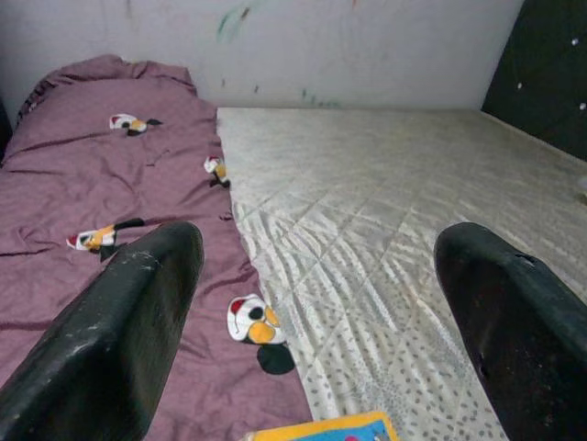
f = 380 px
how far the surface at 68,116 from the surface at 110,178 Answer: 283 mm
how far the surface at 244,75 from the surface at 80,219 Answer: 797 mm
how far the surface at 126,296 from the surface at 86,129 Answer: 971 mm
I'd like the distance from the camera to the surface at 110,178. Answer: 760 mm
How far away from the viewer does the surface at 249,265 sit? Answer: 595 mm
Order the surface at 86,129 and the surface at 126,296 by distance to the camera: which is closest? Answer: the surface at 126,296
